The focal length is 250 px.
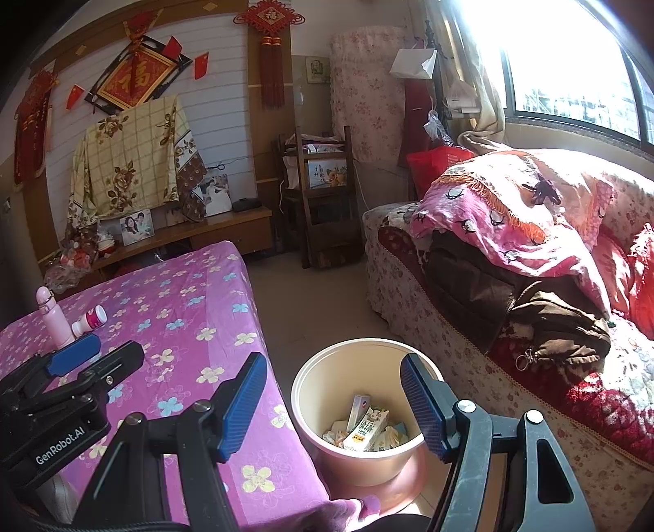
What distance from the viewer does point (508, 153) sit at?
690 mm

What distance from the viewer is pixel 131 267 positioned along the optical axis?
127.8 centimetres

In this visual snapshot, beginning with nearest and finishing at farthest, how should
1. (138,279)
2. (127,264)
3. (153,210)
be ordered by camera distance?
(138,279) < (127,264) < (153,210)

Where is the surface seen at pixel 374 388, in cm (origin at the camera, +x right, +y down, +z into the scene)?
(10.1, 23.4, 55.2)

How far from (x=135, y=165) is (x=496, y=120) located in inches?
88.45

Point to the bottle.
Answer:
(90,319)

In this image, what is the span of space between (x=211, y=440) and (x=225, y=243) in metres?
0.855

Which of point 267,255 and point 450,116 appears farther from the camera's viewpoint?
point 267,255

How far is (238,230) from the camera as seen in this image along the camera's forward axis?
150.5cm

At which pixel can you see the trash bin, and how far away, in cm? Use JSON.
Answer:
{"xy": [310, 393], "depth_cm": 45.9}

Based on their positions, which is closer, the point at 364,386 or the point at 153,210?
the point at 364,386

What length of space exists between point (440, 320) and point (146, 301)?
809mm

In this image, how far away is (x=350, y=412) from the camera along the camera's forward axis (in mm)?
584

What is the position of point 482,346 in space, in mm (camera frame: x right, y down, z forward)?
(350, 133, 494)

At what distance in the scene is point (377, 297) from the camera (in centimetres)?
107.9

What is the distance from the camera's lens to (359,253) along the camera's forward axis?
167.0 centimetres

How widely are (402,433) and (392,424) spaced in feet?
0.150

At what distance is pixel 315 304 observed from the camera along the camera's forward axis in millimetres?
1288

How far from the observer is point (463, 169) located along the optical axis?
60.2cm
